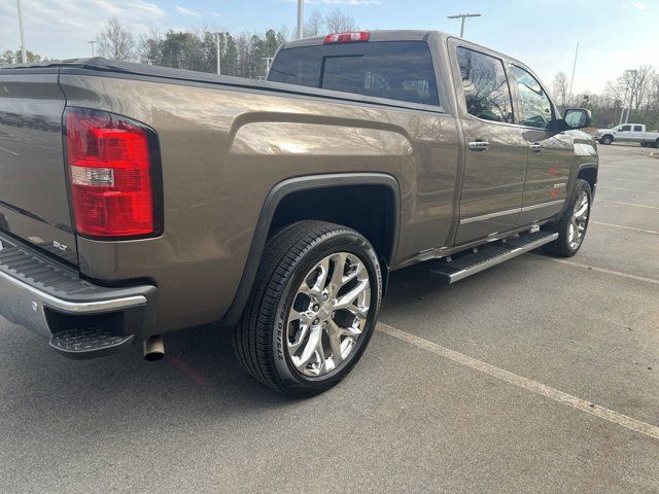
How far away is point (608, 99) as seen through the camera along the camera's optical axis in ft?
222

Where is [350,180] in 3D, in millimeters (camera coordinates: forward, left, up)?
(2662, -107, 337)

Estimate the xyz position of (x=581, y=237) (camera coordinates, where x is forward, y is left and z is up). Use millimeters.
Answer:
(6172, -2958, 115)

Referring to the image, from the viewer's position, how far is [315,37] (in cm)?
429

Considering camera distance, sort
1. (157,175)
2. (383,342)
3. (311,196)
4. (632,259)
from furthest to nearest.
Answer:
(632,259) > (383,342) > (311,196) > (157,175)

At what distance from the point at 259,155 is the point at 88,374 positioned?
1.62m

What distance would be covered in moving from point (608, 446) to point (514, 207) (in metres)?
2.28

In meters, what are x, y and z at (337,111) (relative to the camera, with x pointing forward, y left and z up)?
(2.57, -0.04, 0.66)

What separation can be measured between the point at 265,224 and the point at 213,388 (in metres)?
1.02

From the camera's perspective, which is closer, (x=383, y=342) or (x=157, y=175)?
(x=157, y=175)

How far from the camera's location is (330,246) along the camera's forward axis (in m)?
2.60

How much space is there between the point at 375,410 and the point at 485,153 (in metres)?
2.00

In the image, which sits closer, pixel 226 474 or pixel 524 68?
pixel 226 474

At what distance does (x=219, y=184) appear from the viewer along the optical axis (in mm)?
2102

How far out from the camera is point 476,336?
144 inches

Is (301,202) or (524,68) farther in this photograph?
(524,68)

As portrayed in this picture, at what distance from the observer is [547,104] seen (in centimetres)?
502

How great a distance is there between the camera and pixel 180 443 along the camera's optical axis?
2.35 metres

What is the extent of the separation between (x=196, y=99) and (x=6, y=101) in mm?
930

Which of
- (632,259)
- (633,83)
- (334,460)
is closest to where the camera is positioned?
(334,460)

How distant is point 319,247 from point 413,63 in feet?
5.88

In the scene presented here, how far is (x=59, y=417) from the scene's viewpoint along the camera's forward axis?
8.11 feet

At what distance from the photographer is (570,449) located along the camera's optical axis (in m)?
2.43
